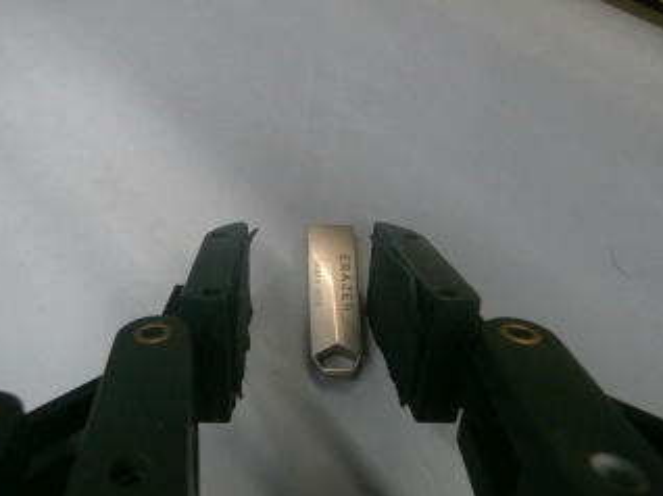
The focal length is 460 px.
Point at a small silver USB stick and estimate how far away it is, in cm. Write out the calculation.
Pixel: (334, 303)
Edge pixels: (333, 225), (337, 375)
Apparent size = √((337 - 333)² + (375 - 225)²) = 150 px
True size ≈ 3.4 cm
Distance = focal length · true size / apparent size = 460 · 3.4 / 150 = 10.4 cm
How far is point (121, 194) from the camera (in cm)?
12.7
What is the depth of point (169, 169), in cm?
13.1
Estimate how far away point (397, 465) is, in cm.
9.3
